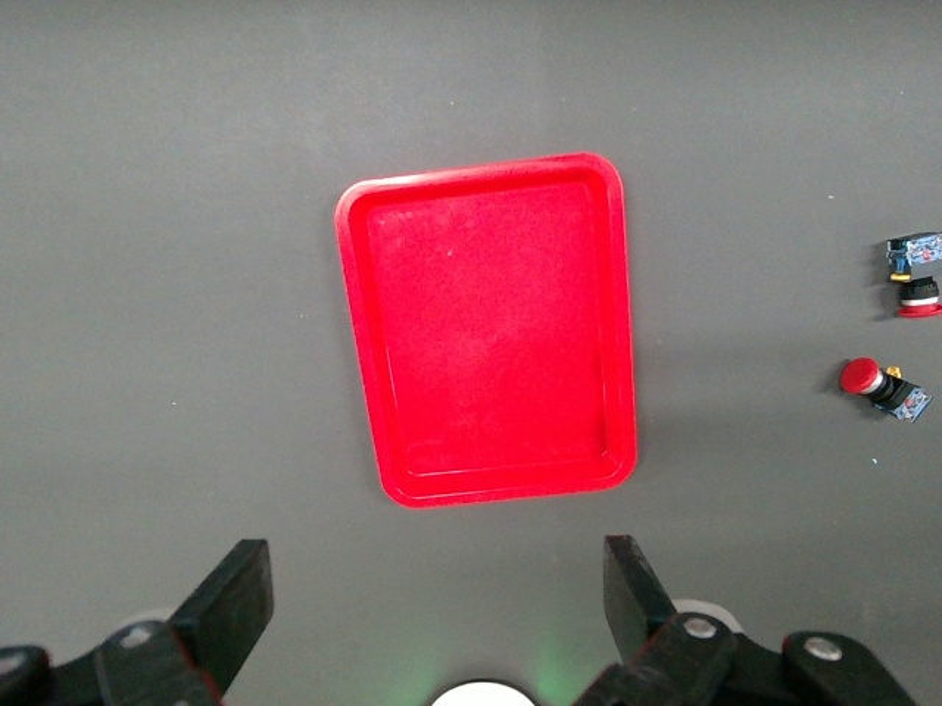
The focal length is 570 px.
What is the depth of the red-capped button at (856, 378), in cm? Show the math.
True size ≈ 3.8 cm
Opposite edges: (845, 390), (874, 361)
Size in the image = sqrt((874 - 845)^2 + (390 - 361)^2) = 41 px
Distance = focal length * true size / size in the image = 570 * 3.8 / 41 = 52.8 cm
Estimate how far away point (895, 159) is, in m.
0.53
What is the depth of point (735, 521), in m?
0.62
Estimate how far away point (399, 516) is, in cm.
62.2
